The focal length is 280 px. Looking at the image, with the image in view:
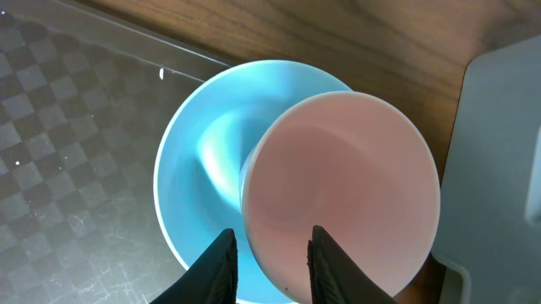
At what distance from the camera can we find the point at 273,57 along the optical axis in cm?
19.0

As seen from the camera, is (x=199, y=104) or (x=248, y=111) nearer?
(x=199, y=104)

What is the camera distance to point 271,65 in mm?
136

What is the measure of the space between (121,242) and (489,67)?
283mm

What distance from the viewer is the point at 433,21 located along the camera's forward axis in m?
0.22

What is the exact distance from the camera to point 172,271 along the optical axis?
6.52 inches

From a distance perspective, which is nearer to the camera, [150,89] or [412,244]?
[412,244]

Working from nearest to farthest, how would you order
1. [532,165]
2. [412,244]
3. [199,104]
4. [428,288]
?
1. [412,244]
2. [199,104]
3. [532,165]
4. [428,288]

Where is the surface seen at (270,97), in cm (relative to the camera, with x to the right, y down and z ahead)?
(0.1, -3.0, 15.3)

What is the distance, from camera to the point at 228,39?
0.605 ft

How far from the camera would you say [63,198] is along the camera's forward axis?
0.511ft

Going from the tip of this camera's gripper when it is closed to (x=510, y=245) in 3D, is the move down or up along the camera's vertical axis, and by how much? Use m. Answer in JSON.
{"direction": "down", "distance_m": 0.019}

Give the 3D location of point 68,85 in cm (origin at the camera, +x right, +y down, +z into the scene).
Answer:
(-11.7, -3.8, 16.0)

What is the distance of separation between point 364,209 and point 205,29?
0.15 metres

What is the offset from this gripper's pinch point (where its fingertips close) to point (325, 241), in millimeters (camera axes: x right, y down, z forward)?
(17, -8, -14)

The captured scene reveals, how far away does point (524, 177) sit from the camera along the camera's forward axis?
0.16 m

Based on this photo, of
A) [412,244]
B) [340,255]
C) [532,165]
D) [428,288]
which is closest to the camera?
[340,255]

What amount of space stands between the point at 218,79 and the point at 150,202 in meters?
0.09

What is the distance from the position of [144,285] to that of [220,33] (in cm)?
16.6

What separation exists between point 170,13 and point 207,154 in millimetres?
98

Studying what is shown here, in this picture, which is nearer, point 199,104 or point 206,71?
point 199,104

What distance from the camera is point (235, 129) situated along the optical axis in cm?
16.0

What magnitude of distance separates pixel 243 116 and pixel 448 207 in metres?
0.17

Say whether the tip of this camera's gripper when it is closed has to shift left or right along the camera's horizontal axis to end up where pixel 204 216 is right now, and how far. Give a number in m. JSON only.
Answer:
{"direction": "left", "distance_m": 0.035}

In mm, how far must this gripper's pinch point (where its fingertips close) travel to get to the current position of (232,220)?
70

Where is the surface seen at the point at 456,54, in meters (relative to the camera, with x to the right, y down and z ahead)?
(0.154, -0.079, 0.221)

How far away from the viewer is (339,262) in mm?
68
